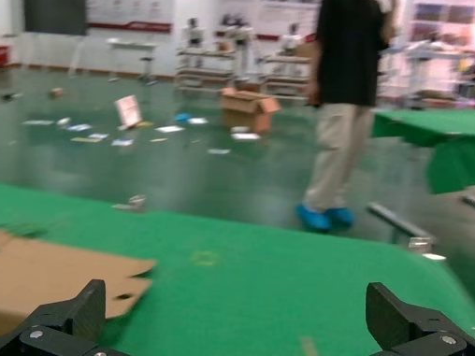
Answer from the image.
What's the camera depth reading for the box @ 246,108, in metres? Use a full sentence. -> The picture puts the box @ 246,108 at a depth of 4.3 meters.
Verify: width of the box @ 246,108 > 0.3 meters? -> Yes
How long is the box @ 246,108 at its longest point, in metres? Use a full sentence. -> The overall length of the box @ 246,108 works out to 0.6 meters.
